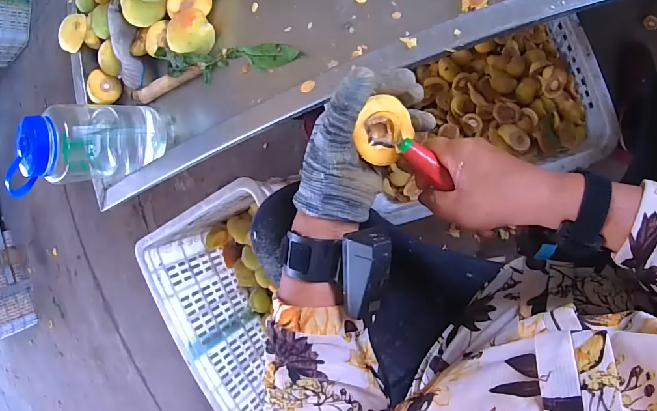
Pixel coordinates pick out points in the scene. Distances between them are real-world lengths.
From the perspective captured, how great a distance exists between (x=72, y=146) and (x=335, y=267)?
1.323ft

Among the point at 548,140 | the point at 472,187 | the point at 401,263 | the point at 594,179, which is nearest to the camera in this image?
the point at 594,179

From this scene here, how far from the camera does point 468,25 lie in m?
0.305

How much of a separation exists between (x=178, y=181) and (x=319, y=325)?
85.0 cm

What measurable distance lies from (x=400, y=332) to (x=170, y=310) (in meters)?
0.560

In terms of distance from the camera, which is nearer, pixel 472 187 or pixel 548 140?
pixel 472 187

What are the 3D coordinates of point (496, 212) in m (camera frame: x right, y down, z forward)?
(0.117, 0.006, 0.264)

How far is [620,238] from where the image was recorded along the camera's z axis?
0.221m

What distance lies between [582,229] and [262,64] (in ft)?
1.218

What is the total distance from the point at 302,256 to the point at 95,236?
127.1 centimetres

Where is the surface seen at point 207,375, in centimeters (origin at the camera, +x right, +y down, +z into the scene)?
(-26.6, 36.2, 77.8)

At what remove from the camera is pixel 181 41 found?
44.3 cm

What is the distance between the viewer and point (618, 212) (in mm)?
219

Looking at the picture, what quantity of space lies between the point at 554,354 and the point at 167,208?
42.59 inches

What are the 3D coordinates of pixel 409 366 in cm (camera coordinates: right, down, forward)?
(8.2, 17.3, 39.8)

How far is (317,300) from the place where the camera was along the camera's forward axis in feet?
1.057

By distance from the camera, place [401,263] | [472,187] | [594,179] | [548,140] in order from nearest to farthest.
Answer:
1. [594,179]
2. [472,187]
3. [401,263]
4. [548,140]

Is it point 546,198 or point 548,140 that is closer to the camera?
point 546,198

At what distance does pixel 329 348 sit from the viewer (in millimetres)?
322

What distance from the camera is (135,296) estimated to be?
1247 mm

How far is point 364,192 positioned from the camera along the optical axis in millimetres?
321

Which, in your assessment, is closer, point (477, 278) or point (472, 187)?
point (472, 187)

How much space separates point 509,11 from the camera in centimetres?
28.5
